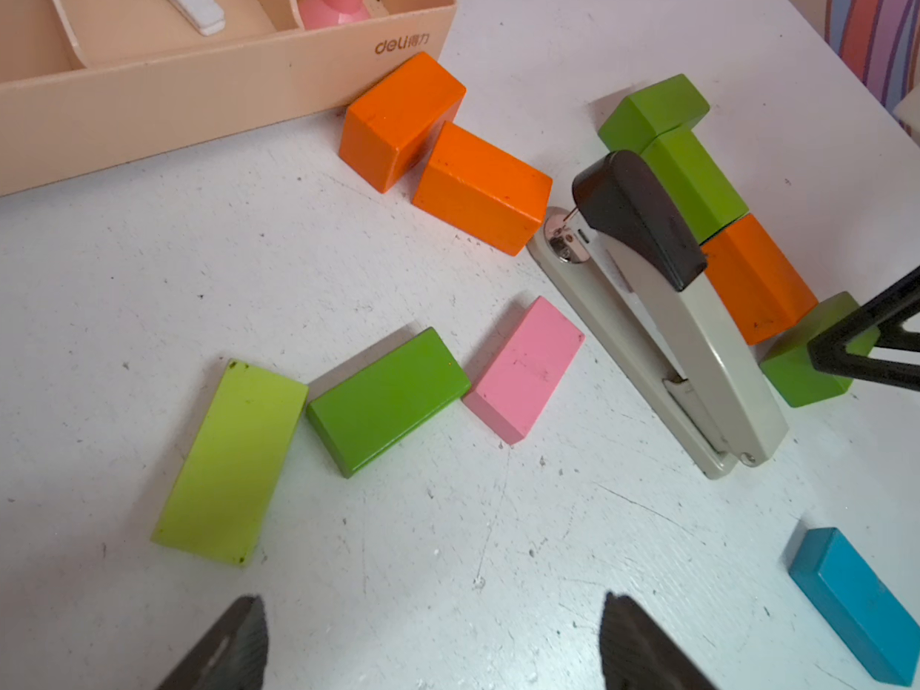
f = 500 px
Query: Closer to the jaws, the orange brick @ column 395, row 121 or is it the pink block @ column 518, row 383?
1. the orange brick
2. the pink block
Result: 2. the pink block
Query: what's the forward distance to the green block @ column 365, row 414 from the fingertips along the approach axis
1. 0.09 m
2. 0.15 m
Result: 1. 0.09 m
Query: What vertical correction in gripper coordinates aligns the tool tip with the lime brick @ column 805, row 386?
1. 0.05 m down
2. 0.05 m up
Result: 1. 0.05 m down
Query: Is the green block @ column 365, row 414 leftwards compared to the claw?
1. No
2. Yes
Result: 2. Yes
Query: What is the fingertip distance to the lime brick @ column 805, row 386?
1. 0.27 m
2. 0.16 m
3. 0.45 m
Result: 1. 0.27 m
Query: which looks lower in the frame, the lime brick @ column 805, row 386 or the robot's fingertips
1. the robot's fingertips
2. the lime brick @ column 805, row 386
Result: 1. the robot's fingertips
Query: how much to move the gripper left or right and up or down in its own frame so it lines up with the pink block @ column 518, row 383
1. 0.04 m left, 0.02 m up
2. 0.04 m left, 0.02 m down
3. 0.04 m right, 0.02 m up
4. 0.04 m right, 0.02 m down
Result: 4. 0.04 m right, 0.02 m down
